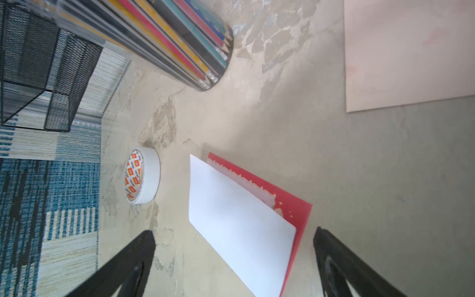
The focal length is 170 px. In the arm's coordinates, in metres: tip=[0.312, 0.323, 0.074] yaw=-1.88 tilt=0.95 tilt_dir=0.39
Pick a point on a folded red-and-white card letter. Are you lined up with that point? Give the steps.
Folded red-and-white card letter: pixel (241, 226)
Where the gripper would land if it went straight down: (278, 224)
Offset right in the image ≈ -0.039 m
Offset up in the image ≈ -0.007 m
Image right, in the arm's axes = (cos(yaw), sin(yaw)) = (cos(-1.88), sin(-1.88)) = (-0.304, -0.953)
Image up, in the arm's axes = (-sin(yaw), cos(yaw)) = (0.953, -0.304)
Move = offset right * image right + offset up * image up = -0.039 * (-0.304, -0.953) + (-0.007) * (0.953, -0.304) = (0.005, 0.039) m
Goal = tip + move = (0.312, 0.323) + (0.005, 0.039) = (0.317, 0.362) m
Length of the move = sqrt(0.005^2 + 0.039^2) = 0.039 m
Lined up (within 0.02 m)? 0.039 >= 0.02, so no
